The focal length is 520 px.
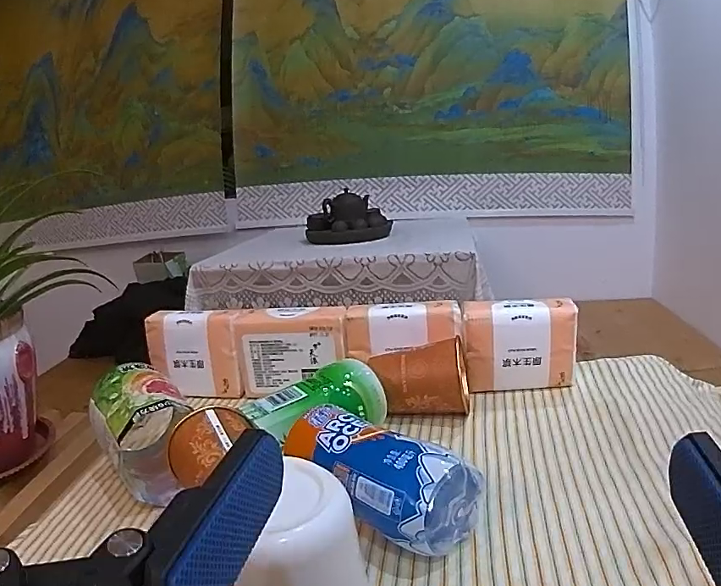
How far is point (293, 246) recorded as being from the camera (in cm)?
145.5

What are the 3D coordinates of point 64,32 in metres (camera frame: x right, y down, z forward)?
(-1.390, -1.114, 1.856)

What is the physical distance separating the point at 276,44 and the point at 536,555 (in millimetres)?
1873

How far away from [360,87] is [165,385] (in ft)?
5.199

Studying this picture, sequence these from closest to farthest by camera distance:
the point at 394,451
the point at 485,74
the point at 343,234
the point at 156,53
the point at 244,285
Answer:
the point at 394,451, the point at 244,285, the point at 343,234, the point at 485,74, the point at 156,53

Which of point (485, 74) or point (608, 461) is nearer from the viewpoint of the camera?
point (608, 461)

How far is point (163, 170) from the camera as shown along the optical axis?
1.921m

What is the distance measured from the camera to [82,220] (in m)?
2.034

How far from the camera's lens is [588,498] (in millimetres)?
315

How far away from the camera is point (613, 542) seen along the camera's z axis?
267 millimetres

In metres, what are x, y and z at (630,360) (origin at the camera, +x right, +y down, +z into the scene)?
(0.291, 0.075, 0.512)

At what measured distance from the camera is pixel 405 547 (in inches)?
10.90

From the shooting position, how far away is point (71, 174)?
6.560 feet

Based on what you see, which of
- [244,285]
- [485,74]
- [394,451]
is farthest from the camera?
[485,74]

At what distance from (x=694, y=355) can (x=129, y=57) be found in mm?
2287

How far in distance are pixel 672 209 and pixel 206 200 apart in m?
1.682

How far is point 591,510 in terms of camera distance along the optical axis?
303 millimetres

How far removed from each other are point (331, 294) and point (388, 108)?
2.825 feet

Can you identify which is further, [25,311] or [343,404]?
[25,311]

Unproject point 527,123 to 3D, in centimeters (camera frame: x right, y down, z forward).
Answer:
(56.4, -59.6, 168.7)

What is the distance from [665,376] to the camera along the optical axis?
46.3 cm

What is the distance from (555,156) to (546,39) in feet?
1.408

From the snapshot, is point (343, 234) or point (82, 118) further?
point (82, 118)
